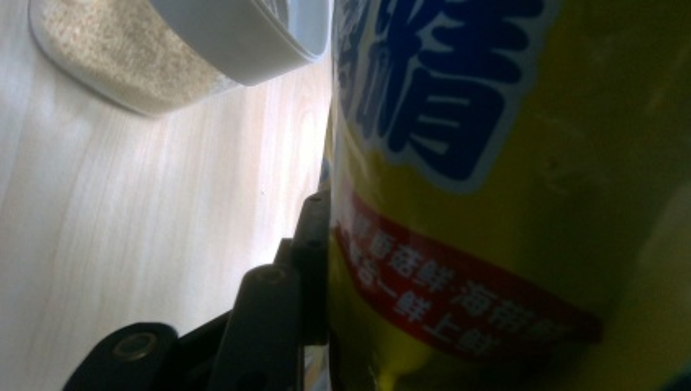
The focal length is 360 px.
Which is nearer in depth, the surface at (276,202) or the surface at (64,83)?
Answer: The surface at (64,83).
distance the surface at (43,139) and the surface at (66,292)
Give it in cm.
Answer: 6.6 centimetres.
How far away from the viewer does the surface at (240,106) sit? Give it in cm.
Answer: 26.4 centimetres.
